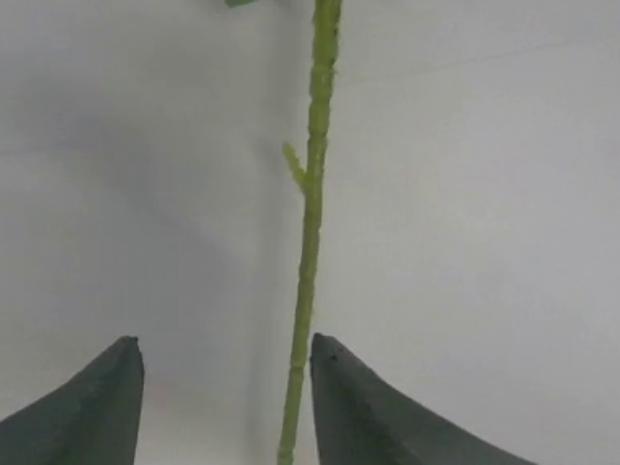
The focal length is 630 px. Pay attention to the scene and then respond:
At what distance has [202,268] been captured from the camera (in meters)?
0.192

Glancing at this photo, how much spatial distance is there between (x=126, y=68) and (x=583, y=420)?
203 millimetres

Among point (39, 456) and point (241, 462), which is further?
point (241, 462)

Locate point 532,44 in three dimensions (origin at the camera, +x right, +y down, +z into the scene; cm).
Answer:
(7.1, -6.0, 21.7)

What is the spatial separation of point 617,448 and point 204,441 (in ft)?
0.521

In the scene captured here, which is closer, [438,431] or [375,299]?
[438,431]

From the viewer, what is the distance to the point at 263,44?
0.627ft

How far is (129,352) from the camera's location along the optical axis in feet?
0.417

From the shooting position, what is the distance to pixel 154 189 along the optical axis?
0.185 meters

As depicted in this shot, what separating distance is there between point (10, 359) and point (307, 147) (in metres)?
0.111

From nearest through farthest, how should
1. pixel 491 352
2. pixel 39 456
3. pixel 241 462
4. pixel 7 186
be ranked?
pixel 39 456
pixel 7 186
pixel 241 462
pixel 491 352

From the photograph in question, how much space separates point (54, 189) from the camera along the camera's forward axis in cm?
17.7

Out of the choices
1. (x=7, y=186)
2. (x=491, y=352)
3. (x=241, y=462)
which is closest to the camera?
(x=7, y=186)

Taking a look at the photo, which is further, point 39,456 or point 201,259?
point 201,259

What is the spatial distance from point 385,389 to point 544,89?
0.149 metres

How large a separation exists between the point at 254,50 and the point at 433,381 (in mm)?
124

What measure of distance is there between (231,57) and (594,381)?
0.571 ft

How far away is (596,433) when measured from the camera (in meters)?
0.244

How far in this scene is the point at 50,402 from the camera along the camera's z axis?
0.311 ft

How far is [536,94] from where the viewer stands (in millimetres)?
220

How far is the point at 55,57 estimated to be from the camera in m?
0.174

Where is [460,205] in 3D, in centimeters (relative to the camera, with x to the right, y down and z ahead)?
(4.9, -0.8, 21.6)

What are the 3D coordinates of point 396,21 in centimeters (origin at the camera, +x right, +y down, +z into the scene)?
(2.6, -6.5, 20.3)
